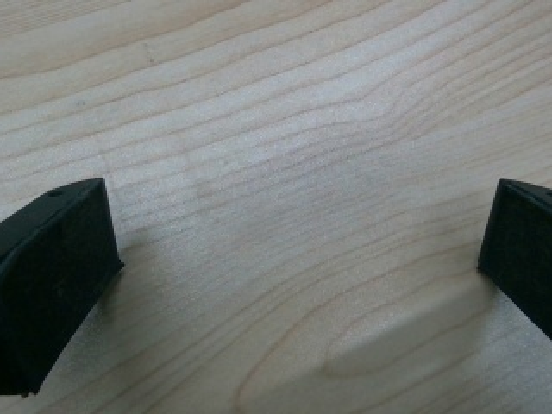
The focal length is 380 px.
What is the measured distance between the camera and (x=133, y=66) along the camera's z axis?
0.466ft

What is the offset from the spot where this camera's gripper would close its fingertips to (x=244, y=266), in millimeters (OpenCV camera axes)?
(-21, 18, 15)

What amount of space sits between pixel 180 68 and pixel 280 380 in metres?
0.12

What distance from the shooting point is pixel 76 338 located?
0.10 m

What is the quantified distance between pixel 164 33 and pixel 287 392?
138 mm

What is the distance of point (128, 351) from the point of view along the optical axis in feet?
0.39

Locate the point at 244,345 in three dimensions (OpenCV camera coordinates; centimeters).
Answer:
(-1.0, 4.5, 12.0)

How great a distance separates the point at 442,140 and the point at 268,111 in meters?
0.07

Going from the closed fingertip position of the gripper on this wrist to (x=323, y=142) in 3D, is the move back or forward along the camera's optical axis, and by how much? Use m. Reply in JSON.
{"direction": "forward", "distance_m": 0.027}

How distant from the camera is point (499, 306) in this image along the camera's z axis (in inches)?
4.96

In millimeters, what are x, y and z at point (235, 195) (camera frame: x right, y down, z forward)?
(-14, -4, 132)

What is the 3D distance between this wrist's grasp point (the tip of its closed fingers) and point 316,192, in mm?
24

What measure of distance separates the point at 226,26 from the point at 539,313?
5.49 inches

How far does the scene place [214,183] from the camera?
0.13 metres

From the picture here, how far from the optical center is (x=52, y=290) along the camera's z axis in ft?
0.23

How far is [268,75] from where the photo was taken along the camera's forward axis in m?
0.14

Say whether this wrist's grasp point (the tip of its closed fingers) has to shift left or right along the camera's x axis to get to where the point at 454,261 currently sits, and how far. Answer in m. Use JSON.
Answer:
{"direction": "right", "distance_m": 0.052}

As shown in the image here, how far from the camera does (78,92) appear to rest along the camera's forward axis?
5.45 inches

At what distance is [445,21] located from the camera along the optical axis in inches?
6.04

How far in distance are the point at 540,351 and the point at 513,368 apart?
1.1 centimetres

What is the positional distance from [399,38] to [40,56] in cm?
14.0

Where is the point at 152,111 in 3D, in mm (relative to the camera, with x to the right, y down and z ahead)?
(-46, -35, 138)
